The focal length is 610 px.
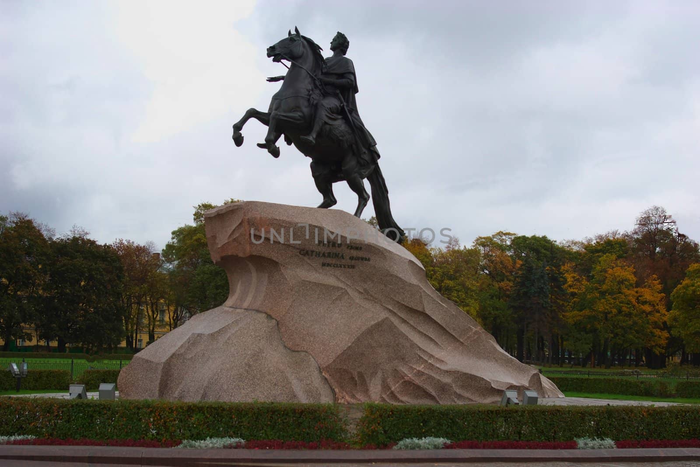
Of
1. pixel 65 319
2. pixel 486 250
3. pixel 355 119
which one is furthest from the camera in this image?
pixel 486 250

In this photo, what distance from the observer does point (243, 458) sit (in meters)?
7.13

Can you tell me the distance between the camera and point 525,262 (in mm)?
49406

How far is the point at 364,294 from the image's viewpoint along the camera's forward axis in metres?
11.5

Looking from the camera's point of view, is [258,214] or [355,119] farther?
[355,119]

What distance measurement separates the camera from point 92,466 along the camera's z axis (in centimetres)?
698

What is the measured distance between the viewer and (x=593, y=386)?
71.1 feet

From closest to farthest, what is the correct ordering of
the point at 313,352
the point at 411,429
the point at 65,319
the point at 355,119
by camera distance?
the point at 411,429, the point at 313,352, the point at 355,119, the point at 65,319

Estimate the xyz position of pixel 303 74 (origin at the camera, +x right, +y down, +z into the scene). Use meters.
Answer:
(-0.94, -3.24, 12.32)

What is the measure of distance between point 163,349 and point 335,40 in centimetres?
752

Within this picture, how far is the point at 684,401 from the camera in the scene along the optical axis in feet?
60.0

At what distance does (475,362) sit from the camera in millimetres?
12023

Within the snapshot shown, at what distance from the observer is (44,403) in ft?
26.3

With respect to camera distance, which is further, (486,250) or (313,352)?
(486,250)

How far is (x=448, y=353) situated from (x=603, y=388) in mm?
12215

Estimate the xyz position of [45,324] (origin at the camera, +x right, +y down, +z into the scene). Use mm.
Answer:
(-19767, 5926, 39344)

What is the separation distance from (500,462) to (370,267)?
15.8ft

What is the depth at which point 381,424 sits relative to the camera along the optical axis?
8031mm

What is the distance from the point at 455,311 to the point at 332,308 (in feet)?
8.84

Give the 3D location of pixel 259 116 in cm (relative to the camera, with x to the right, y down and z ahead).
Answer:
(-180, -233, 1200)

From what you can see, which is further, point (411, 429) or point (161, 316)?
point (161, 316)

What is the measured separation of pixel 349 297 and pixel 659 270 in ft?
140

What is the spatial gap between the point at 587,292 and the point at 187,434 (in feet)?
141
